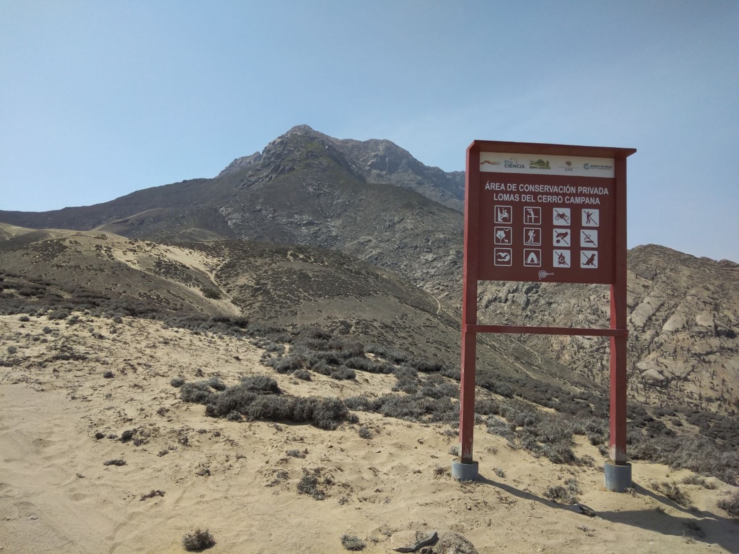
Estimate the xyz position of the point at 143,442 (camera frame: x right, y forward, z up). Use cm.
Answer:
(-353, 704, -258)

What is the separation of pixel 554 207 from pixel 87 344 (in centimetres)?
1156

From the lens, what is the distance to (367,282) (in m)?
48.0

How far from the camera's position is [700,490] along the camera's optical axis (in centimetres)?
648

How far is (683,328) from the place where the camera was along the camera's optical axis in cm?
4125

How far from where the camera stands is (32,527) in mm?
4785

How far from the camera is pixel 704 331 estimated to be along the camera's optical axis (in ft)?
132

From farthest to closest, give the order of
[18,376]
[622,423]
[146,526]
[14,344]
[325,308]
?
[325,308]
[14,344]
[18,376]
[622,423]
[146,526]

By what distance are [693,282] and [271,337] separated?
155 feet

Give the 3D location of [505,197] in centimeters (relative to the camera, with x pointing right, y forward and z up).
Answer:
(213, 709, 125)

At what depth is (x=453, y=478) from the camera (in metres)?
6.51

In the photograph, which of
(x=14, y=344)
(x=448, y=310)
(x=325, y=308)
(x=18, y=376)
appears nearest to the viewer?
(x=18, y=376)

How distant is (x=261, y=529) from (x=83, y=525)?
76.8 inches

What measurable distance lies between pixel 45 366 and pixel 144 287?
986 inches

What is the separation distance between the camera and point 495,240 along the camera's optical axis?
22.9ft

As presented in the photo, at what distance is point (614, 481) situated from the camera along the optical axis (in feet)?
21.6

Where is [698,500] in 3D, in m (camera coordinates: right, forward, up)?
(4.55, 6.24, -3.09)

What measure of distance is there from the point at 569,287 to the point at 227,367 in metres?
50.6

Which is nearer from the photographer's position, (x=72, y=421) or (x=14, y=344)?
(x=72, y=421)

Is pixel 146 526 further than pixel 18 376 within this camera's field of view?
No

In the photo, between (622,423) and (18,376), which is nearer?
(622,423)

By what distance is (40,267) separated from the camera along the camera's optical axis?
34.1 m

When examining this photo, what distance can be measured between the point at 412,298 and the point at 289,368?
3724 cm
